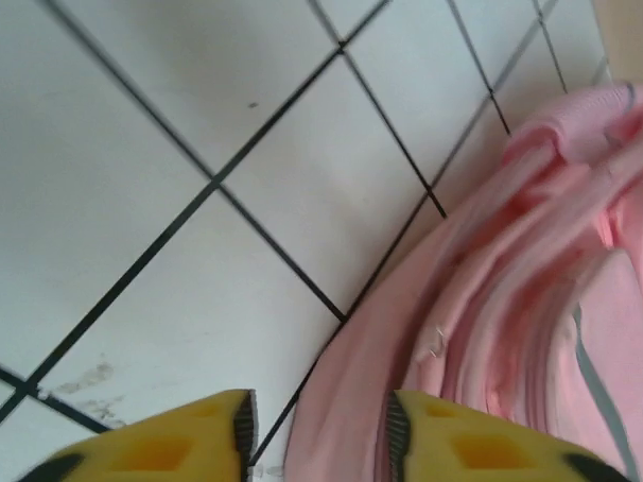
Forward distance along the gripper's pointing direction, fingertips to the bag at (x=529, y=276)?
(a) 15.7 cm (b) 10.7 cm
b
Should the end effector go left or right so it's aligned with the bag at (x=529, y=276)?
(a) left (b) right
b
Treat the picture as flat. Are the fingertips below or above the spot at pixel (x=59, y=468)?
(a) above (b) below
a
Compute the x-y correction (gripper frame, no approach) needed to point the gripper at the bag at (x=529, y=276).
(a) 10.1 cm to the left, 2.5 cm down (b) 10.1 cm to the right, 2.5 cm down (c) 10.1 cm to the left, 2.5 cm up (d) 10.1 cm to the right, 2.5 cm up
b
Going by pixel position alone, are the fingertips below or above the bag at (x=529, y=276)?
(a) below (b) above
a
